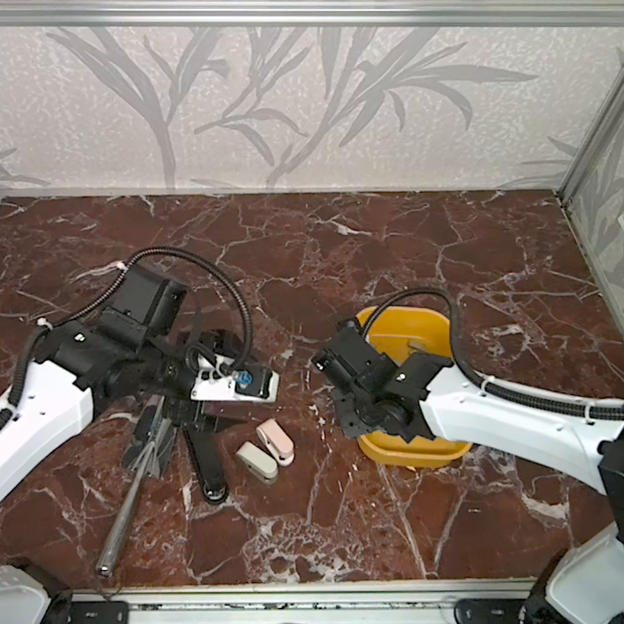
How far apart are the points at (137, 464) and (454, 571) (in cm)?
44.8
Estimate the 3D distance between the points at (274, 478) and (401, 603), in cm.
21.9
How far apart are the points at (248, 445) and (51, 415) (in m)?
0.436
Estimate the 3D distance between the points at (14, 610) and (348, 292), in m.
0.691
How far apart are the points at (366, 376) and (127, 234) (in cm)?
62.4
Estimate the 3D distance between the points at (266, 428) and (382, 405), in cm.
30.0
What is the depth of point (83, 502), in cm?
86.0
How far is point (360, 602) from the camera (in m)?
0.790
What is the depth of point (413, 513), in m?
0.853
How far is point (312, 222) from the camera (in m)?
1.195
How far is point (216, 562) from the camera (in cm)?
81.3
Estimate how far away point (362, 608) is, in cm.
78.7
